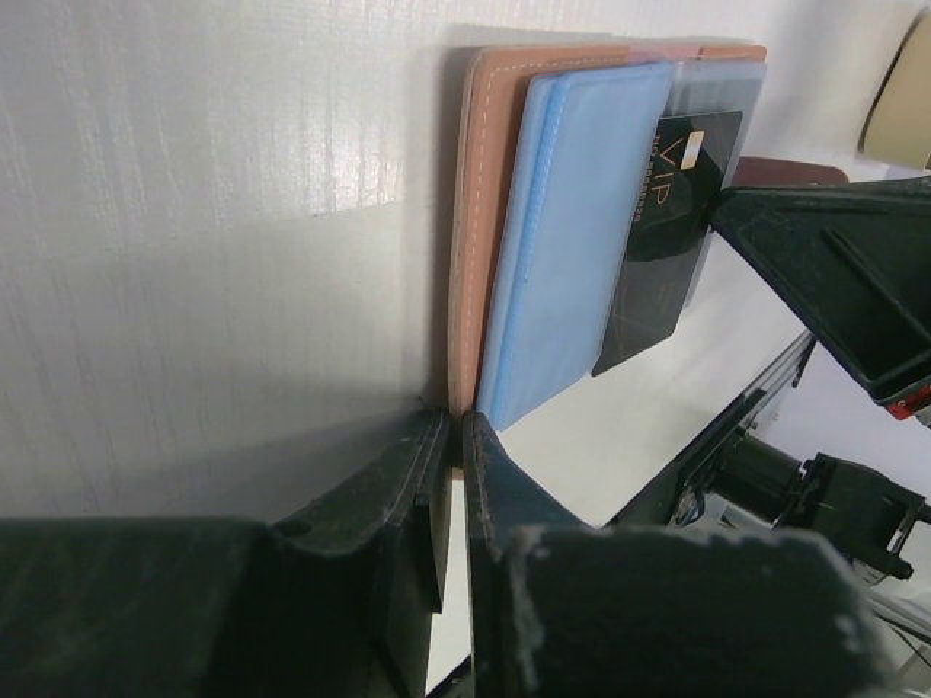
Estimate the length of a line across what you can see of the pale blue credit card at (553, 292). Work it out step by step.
True span ≈ 9.2 cm
Edges: (526, 413), (603, 70)
Span in pixels = sqrt((603 - 526)^2 + (413 - 70)^2) = 352 px
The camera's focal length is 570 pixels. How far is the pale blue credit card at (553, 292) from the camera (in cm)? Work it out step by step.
Depth = focal length * true span / span in pixels = 570 * 9.2 / 352 = 14.9 cm
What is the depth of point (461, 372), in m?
0.137
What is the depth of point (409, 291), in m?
0.120
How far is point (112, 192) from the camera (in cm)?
7.1
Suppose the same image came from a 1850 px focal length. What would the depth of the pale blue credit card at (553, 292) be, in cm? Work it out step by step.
Depth = focal length * true span / span in pixels = 1850 * 9.2 / 352 = 48.4 cm
